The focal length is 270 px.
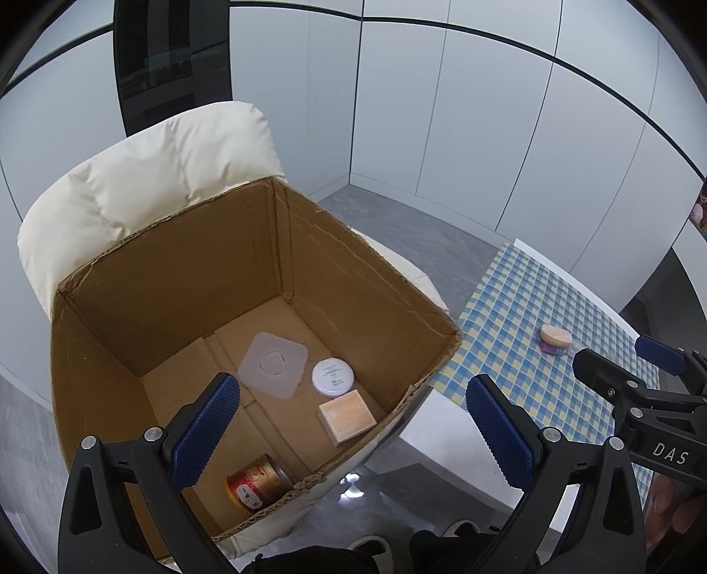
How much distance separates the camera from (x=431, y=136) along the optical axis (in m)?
1.098

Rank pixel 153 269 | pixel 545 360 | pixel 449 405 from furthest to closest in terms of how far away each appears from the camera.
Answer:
1. pixel 545 360
2. pixel 449 405
3. pixel 153 269

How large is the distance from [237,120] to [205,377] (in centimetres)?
42.8

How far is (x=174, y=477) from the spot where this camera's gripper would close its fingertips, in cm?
9.5

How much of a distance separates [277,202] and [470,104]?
111.3cm

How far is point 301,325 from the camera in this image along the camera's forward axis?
1.381 ft

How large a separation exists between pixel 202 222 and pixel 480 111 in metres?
1.203

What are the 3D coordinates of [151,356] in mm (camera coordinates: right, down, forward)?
(-294, 84, 314)

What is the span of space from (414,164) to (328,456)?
1.361 meters

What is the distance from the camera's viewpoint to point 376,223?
52.03 inches

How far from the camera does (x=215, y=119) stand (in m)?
0.354

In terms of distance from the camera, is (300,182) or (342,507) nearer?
(342,507)

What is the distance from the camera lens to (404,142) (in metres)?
1.199

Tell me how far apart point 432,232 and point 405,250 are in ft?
0.735

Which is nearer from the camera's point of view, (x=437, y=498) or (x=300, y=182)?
(x=437, y=498)

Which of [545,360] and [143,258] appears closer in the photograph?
[143,258]

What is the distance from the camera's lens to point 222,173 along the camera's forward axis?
1.297 ft

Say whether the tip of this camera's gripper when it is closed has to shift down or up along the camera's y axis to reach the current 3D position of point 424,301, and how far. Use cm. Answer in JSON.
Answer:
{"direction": "up", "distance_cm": 3.3}

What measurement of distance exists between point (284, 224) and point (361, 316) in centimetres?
15.2

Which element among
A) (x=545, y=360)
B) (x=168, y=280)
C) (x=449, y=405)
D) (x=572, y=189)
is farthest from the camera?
(x=572, y=189)

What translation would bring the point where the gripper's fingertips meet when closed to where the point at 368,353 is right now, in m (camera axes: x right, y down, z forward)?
(0.020, 0.031, 0.191)

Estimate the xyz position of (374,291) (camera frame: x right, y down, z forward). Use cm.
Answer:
(2.1, -0.7, 25.5)

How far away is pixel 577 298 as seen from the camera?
0.456 m

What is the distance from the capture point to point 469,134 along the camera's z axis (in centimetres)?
98.5

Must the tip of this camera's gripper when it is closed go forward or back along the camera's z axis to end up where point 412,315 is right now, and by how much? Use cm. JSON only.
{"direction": "forward", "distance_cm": 9.3}

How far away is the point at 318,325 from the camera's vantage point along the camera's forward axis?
1.315 feet

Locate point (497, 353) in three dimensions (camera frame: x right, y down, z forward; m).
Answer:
(0.221, 0.083, 0.364)
